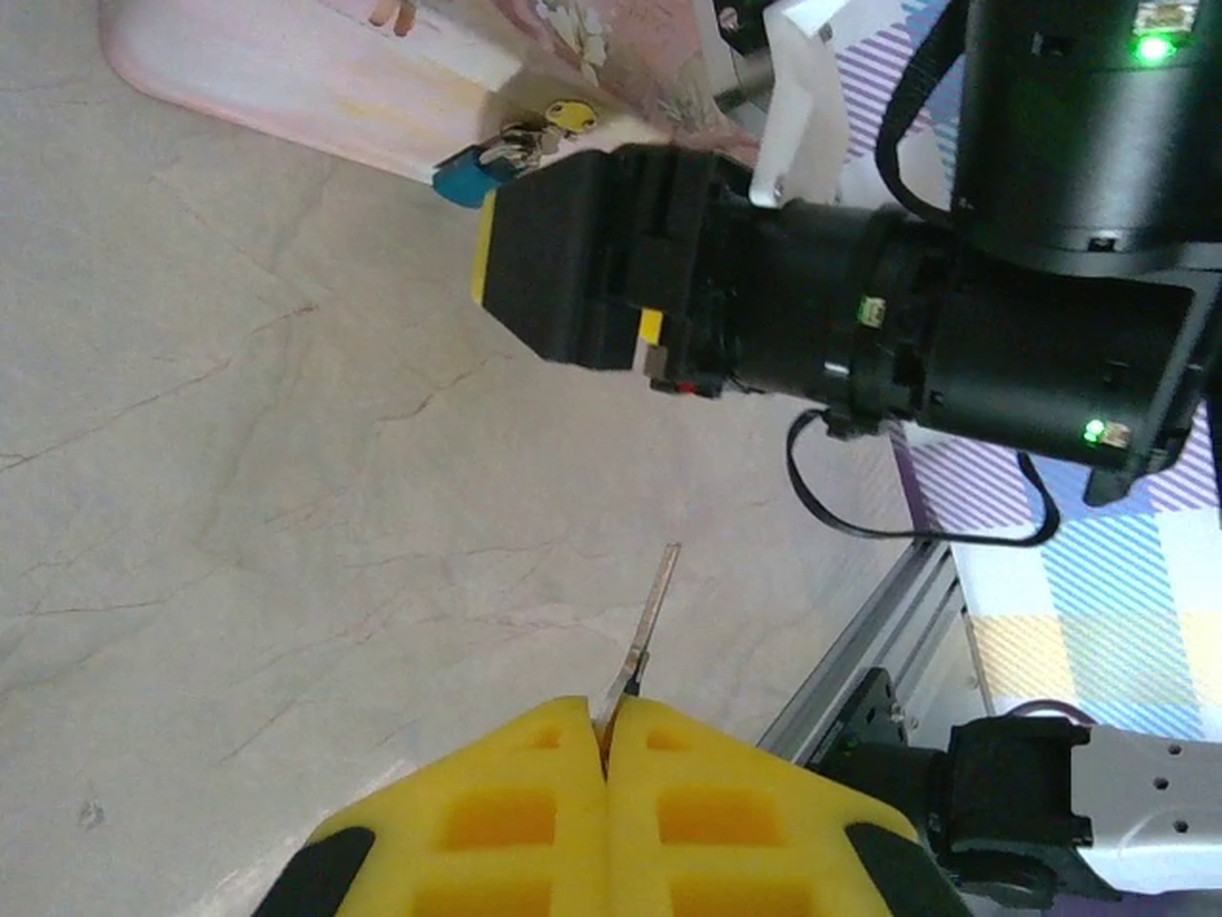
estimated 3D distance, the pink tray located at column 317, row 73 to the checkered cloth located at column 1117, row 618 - 719 millimetres
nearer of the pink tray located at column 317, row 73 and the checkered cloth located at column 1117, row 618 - the pink tray
